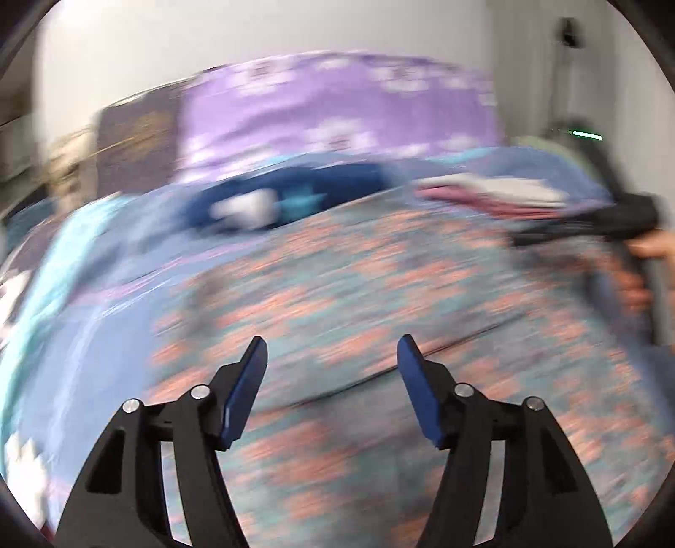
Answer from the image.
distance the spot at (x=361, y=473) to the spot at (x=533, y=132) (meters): 1.593
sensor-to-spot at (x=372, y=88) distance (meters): 0.859
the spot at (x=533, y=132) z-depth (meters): 0.920
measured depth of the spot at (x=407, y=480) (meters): 0.118
